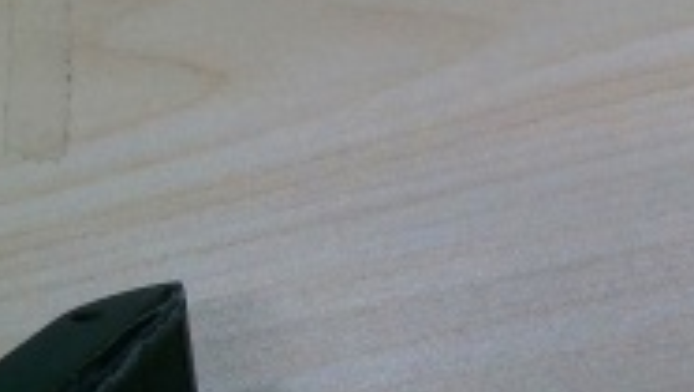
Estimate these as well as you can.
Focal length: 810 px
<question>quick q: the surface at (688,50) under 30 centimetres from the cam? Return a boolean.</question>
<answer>true</answer>
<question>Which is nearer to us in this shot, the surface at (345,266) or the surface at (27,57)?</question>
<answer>the surface at (345,266)</answer>
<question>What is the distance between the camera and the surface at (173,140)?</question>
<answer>12.5 centimetres</answer>
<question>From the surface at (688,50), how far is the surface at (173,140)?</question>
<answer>7.7 centimetres</answer>
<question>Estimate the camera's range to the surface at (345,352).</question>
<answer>10.3 centimetres</answer>
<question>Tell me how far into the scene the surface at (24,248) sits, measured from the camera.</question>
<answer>12.0 centimetres</answer>
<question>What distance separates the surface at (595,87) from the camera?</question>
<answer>11.8 centimetres</answer>
